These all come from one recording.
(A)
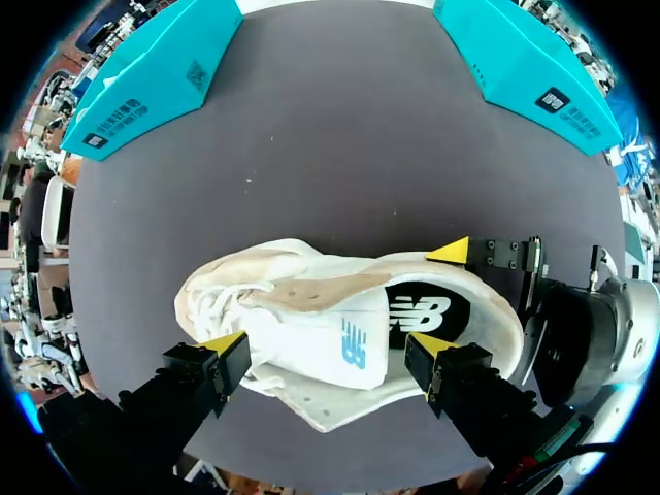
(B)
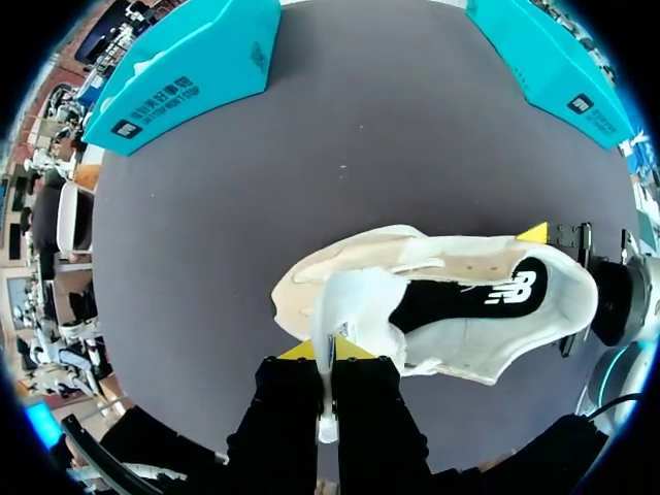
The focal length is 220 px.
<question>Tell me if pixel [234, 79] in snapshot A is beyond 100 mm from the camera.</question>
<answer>yes</answer>
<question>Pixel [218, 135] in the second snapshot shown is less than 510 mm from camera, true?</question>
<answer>yes</answer>
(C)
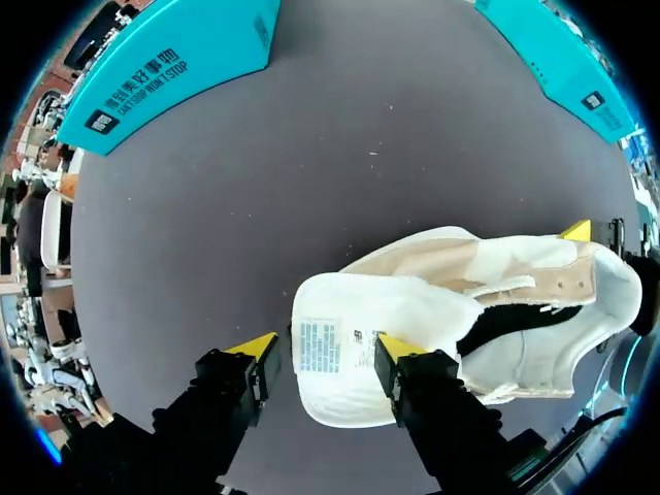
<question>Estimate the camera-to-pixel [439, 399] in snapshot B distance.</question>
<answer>203 mm</answer>
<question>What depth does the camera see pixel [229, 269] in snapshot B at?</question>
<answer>242 mm</answer>
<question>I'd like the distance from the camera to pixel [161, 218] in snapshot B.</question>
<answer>263 mm</answer>
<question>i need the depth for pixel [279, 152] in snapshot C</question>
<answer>173 mm</answer>
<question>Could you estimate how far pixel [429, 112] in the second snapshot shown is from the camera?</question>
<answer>200 mm</answer>
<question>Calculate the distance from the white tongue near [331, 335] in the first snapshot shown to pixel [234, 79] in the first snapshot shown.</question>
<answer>352 mm</answer>
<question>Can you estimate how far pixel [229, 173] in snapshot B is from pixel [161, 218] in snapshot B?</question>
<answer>145 mm</answer>
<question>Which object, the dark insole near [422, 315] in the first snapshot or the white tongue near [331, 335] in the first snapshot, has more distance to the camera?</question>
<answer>the dark insole</answer>
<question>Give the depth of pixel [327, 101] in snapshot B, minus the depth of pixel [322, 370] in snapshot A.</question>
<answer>100 mm</answer>
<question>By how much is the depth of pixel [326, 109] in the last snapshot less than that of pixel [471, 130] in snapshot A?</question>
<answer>28 mm</answer>
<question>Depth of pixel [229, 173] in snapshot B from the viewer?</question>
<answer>241 mm</answer>
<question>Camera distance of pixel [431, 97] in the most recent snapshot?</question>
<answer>157 mm</answer>
